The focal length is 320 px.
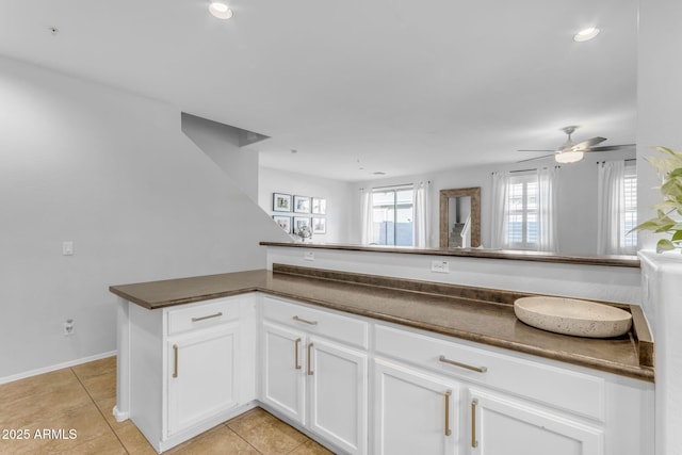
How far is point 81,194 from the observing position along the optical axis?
294 centimetres

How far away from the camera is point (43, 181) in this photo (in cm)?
274

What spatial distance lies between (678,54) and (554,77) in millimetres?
1792

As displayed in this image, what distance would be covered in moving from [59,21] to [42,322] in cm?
238

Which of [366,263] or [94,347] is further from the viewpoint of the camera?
[94,347]

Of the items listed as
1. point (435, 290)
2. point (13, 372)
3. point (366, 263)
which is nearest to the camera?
point (435, 290)

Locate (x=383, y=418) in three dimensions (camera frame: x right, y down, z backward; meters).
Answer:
(0.19, 0.88, -1.48)

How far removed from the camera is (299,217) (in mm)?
7566

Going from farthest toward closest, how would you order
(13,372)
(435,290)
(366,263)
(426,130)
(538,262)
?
(426,130), (13,372), (366,263), (435,290), (538,262)

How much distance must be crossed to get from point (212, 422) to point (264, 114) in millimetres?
3110

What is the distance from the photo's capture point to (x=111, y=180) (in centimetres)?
311

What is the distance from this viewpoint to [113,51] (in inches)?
96.6

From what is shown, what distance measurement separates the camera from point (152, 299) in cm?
172

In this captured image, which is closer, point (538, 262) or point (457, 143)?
point (538, 262)

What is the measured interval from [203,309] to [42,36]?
90.4 inches

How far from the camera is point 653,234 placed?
4.17 ft

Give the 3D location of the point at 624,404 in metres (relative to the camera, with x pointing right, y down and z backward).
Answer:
(0.84, 0.52, -0.95)

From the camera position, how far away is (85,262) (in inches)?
117

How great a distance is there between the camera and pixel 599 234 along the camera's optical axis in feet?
17.8

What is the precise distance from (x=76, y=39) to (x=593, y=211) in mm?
7235

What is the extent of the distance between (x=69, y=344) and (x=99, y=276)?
63 cm

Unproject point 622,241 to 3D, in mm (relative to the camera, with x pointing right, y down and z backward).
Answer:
(4595, 226, -5242)

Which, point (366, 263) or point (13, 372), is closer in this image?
point (366, 263)
